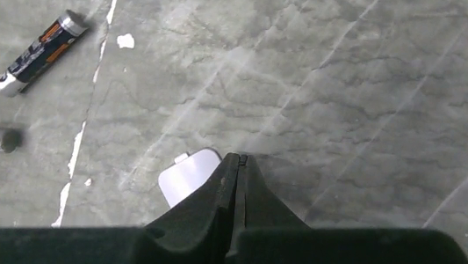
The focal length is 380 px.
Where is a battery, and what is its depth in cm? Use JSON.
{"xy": [46, 49], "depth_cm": 14.5}
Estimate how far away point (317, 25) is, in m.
0.15
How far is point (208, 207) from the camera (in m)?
0.09
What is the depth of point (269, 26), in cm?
14.7
